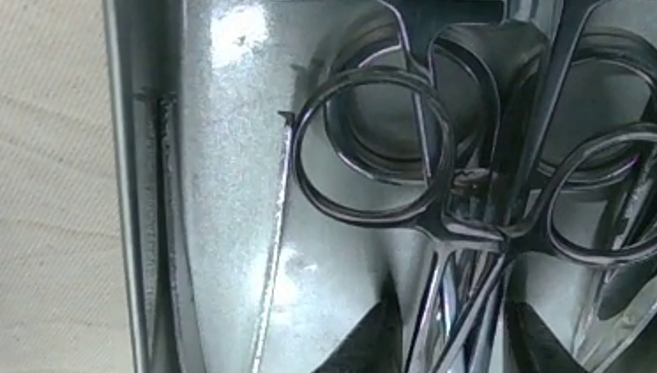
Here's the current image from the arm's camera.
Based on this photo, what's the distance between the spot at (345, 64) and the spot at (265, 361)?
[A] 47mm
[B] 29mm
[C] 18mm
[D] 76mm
D
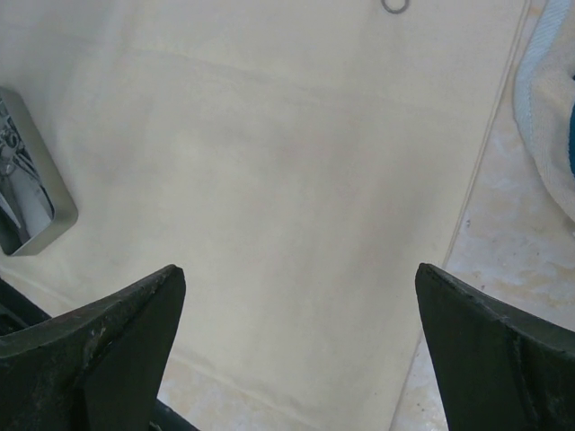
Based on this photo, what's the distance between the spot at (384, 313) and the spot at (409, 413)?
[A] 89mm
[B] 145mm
A
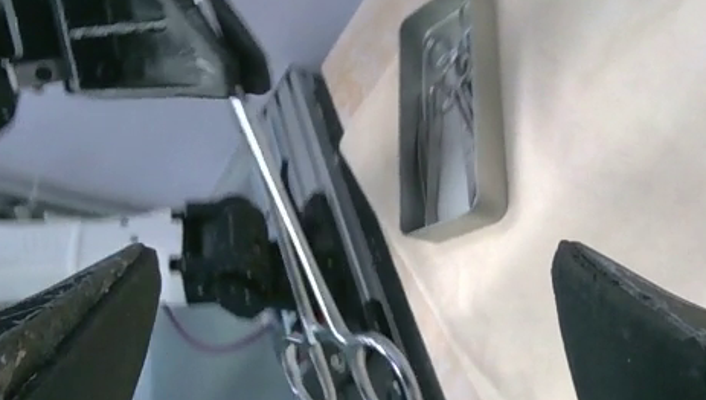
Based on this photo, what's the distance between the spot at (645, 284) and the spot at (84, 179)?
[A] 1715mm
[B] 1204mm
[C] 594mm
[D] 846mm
D
